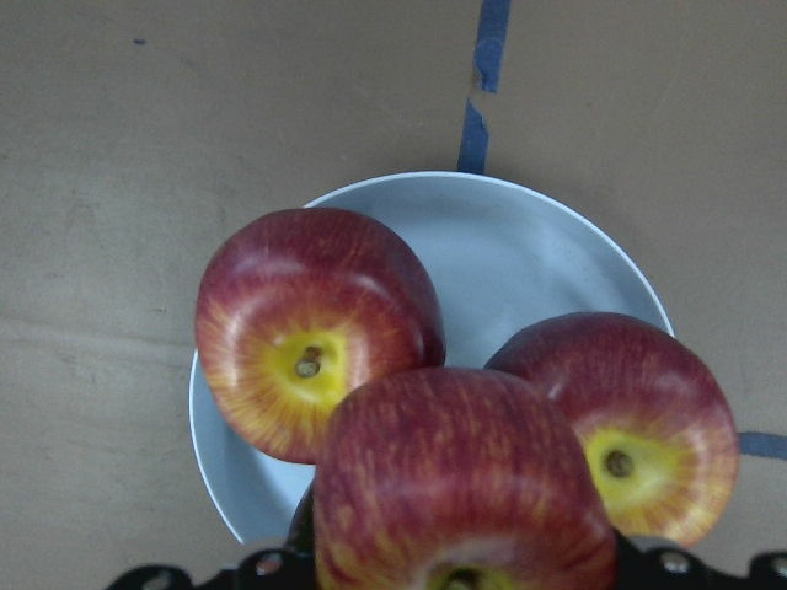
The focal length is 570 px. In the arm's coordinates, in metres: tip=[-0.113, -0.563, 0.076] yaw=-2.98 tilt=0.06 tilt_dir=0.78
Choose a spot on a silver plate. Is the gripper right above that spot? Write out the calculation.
Silver plate: pixel (512, 258)
Going straight down, the gripper lands at: (435, 414)
Error right in the image ≈ 0.029 m
Error up in the image ≈ 0.064 m
Image right, in the arm's axes = (cos(yaw), sin(yaw)) = (cos(-2.98), sin(-2.98)) = (-0.987, -0.161)
Image up, in the arm's axes = (-sin(yaw), cos(yaw)) = (0.161, -0.987)
Move = error right × image right + error up × image up = 0.029 × (-0.987, -0.161) + 0.064 × (0.161, -0.987) = (-0.018, -0.068) m
New position = tip + move = (-0.113, -0.563) + (-0.018, -0.068) = (-0.131, -0.631) m
Length of the move = √((-0.018)² + (-0.068)²) = 0.070 m
Lined up (within 0.02 m)? 0.070 ≥ 0.02, so no
